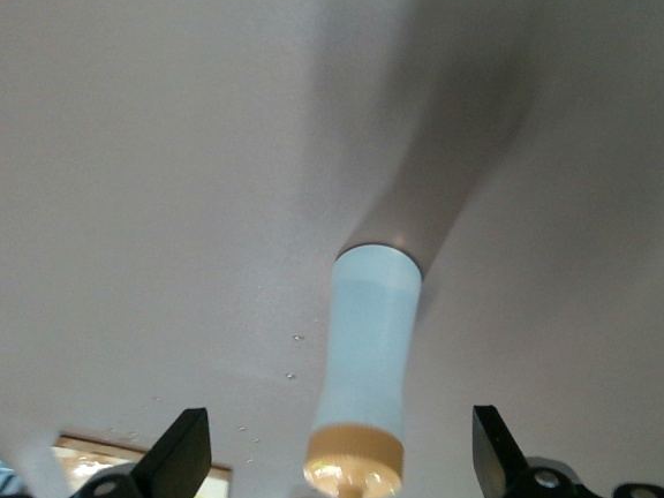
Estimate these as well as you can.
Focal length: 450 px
Input: Q: in the tool frame, how should the end effector translate to align with the small translucent whitish squeeze bottle at pixel (354, 449)?
Output: right: 0.1 in / down: 1.9 in
